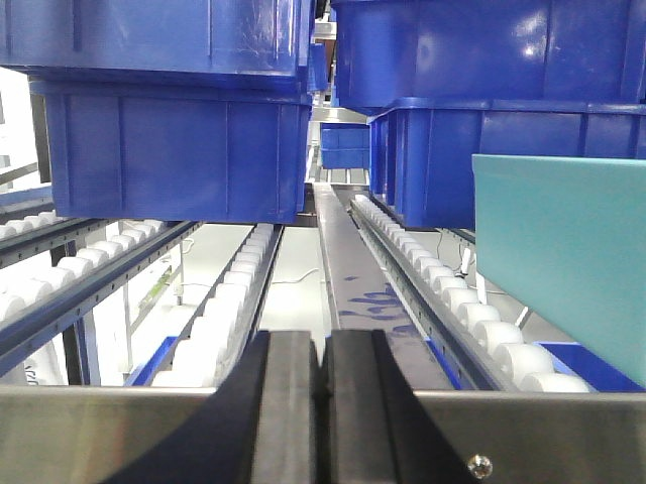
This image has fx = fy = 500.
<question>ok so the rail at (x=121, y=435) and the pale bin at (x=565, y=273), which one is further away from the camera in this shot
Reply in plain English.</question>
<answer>The pale bin is farther.</answer>
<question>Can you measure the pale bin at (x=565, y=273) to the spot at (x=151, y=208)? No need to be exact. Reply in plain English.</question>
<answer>I'd say 50 centimetres.</answer>
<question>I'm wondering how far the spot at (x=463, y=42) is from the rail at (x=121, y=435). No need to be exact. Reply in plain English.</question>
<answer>It comes to 68 centimetres.</answer>
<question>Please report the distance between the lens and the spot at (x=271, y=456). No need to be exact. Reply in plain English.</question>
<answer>Maybe 8 centimetres.</answer>
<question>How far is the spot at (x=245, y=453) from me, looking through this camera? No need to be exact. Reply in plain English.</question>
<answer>About 7 centimetres.</answer>
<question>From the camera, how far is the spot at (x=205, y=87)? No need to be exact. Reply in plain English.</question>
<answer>Around 60 centimetres.</answer>
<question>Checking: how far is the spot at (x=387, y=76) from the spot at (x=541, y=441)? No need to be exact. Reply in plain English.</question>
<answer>Straight line: 63 centimetres.</answer>
